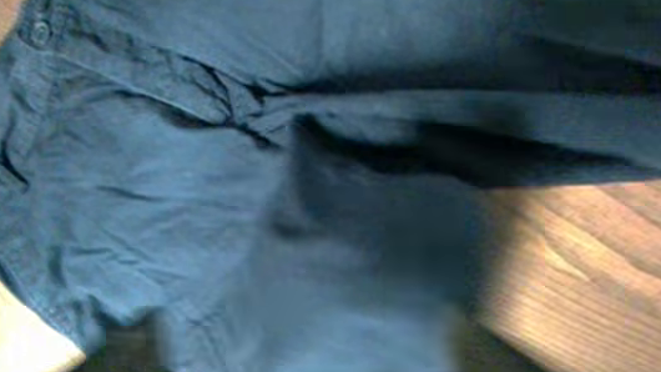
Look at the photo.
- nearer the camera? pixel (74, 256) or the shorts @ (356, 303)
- The shorts @ (356, 303) sits closer.
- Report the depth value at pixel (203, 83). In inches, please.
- About 11.0 inches from the camera.
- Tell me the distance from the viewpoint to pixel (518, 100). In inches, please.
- 9.7 inches.
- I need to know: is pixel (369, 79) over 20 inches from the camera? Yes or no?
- no
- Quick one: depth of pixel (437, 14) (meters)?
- Around 0.249 meters.
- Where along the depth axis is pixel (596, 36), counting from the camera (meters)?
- Roughly 0.238 meters from the viewpoint.
